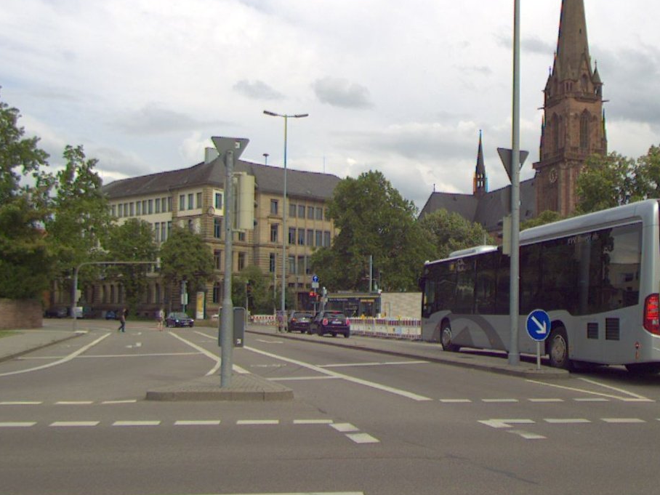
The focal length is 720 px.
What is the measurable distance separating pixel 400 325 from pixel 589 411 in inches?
1161

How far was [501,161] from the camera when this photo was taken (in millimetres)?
15733

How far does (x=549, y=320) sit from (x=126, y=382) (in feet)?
29.9

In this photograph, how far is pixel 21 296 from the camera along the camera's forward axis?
5887cm

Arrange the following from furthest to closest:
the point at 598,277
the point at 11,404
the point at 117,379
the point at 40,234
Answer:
1. the point at 40,234
2. the point at 598,277
3. the point at 117,379
4. the point at 11,404

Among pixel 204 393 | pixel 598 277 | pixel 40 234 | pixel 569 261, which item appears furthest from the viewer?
pixel 40 234

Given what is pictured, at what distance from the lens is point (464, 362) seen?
51.1 ft

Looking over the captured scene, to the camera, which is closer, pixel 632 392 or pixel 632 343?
pixel 632 392

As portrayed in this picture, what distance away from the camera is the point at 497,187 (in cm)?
1541

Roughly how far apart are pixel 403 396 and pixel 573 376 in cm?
445

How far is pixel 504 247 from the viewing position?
15.6 metres

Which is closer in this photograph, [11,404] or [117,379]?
[11,404]

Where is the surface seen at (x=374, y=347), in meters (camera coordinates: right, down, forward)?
(1.34, 2.86, 21.05)

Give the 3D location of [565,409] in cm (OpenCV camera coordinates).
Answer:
(298, 197, 883)

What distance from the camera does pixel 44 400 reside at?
9376 mm

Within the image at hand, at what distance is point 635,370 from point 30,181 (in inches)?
2303

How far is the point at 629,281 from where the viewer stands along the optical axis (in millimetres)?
12154

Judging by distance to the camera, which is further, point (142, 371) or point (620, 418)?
point (142, 371)

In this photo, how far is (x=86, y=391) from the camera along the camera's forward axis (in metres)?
10.7

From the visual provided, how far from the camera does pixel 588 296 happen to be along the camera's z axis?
13848 millimetres

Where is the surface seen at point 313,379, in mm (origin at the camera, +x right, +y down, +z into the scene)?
(-270, 2205, 12394)

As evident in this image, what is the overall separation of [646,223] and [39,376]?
11.3m

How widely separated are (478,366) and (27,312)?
53.8 metres
